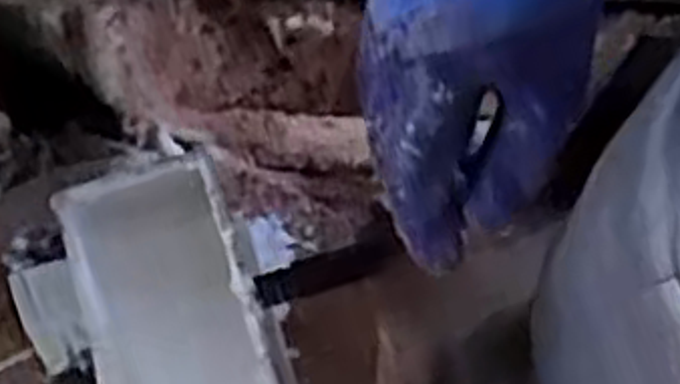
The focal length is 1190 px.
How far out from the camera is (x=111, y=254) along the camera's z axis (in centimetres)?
79.0

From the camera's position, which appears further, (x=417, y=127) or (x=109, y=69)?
(x=109, y=69)

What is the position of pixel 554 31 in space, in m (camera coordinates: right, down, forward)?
(0.078, -0.059, 0.429)

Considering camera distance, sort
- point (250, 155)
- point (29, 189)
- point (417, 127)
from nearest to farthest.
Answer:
point (417, 127)
point (29, 189)
point (250, 155)

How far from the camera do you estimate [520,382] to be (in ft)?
4.186

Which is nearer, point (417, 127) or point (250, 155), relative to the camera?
point (417, 127)

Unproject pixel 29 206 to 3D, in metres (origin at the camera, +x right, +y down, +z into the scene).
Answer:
(-0.244, 0.011, 0.967)

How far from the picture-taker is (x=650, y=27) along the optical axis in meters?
0.724

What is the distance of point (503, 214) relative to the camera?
0.463 metres

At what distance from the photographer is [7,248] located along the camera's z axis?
93.3cm

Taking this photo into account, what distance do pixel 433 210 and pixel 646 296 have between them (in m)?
0.165

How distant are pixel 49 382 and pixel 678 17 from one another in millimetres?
539

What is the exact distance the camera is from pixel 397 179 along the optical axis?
45.0 centimetres

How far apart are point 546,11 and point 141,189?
1.376 feet

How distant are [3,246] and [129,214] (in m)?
0.203

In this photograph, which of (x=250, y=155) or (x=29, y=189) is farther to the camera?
(x=250, y=155)

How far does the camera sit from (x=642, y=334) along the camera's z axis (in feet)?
1.959

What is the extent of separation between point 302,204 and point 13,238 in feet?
0.734

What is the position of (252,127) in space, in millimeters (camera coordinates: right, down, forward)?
(-86, -64, 1197)

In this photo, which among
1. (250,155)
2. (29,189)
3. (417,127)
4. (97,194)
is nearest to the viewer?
(417,127)

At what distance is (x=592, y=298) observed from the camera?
0.680 m

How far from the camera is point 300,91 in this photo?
143.1 centimetres

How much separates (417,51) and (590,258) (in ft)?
0.983
